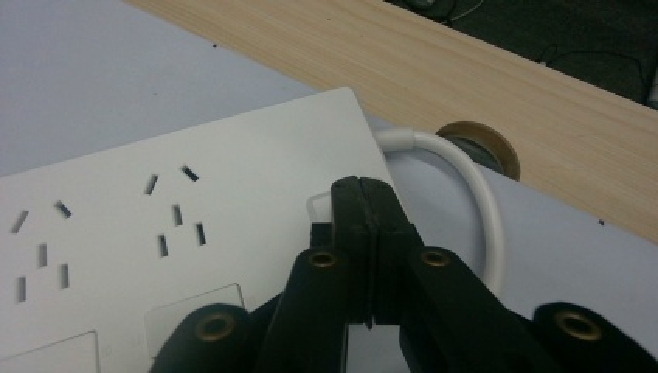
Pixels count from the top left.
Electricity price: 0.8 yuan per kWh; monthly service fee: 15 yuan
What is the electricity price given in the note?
The electricity price is 0.8 yuan per kWh.
Which one is farther, camera-wise: the spot seen at (x=435, y=70) or the white power strip seen at (x=177, y=233)?
spot seen at (x=435, y=70)
please estimate depth for pixel (x=245, y=209)
Measure in cm. Just the number.
11.8
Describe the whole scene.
A black gripper with its jaws closed reaches over a white power strip with several slots. The strip rests on a pale grey-blue surface, and its thick white cable curves away to the right. Behind it is a light wood surface with a round opening at its edge, and a dark floor with some cables shows in the top corner.
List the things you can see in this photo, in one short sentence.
There is a white power strip, a white cable, a black gripper, a pale grey-blue surface, a wooden surface with a round hole, and a dark floor with cables.
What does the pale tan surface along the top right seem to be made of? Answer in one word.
Wood
